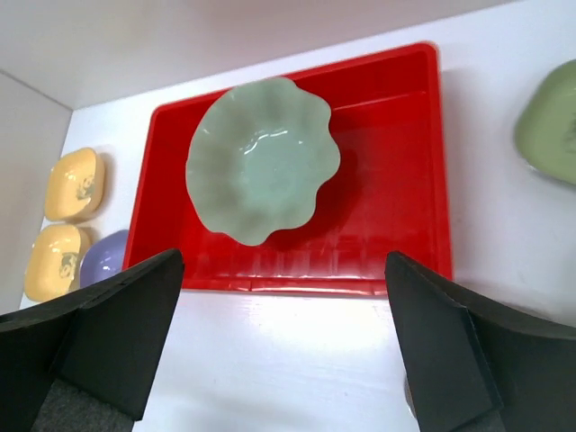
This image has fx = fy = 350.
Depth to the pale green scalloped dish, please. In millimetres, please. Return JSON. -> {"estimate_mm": 511}
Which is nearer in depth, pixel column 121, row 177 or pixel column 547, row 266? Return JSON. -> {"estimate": "pixel column 547, row 266"}
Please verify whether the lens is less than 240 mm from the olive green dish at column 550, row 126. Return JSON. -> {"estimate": false}
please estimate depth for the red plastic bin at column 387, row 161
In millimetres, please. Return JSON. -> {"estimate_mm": 461}
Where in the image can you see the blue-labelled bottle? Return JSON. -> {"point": null}
